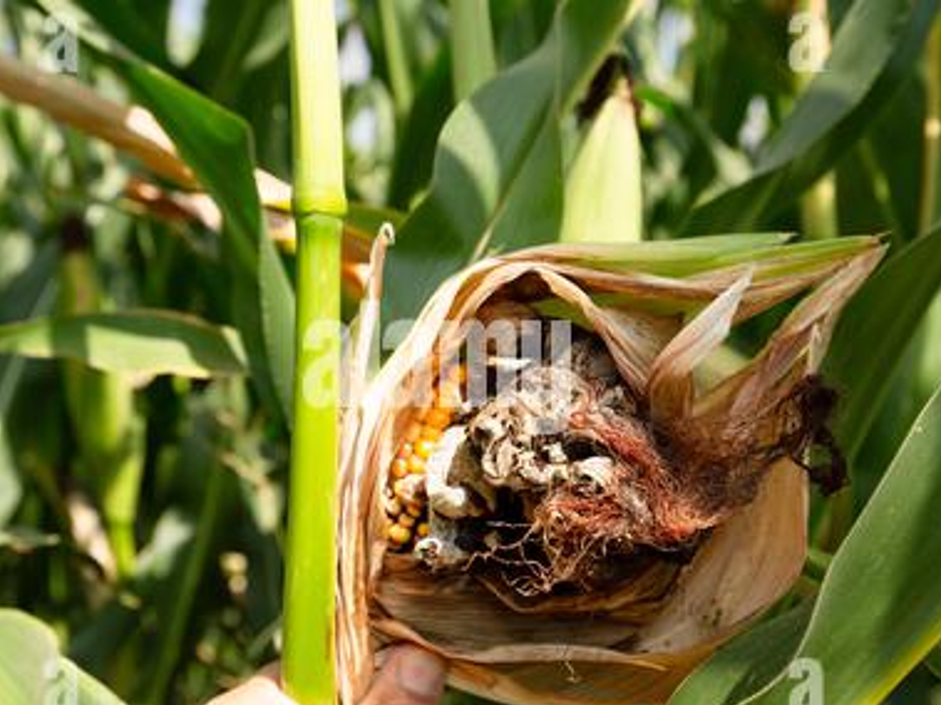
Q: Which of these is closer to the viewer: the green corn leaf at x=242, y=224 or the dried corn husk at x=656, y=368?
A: The dried corn husk
